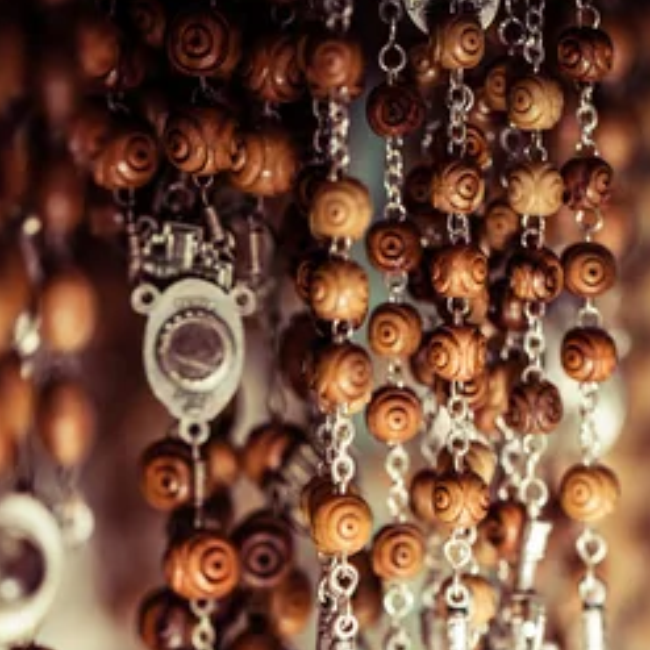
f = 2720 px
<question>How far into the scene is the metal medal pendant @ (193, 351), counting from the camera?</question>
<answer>0.293 m</answer>
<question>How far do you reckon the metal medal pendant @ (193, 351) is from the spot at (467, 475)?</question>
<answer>0.035 m</answer>
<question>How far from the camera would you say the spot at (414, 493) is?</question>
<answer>0.284 m</answer>
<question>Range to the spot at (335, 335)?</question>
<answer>0.277 m</answer>
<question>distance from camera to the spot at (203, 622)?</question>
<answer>0.290 m</answer>
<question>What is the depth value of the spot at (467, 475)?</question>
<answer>0.281 m</answer>
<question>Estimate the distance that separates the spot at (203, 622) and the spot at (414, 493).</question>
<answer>0.027 m</answer>
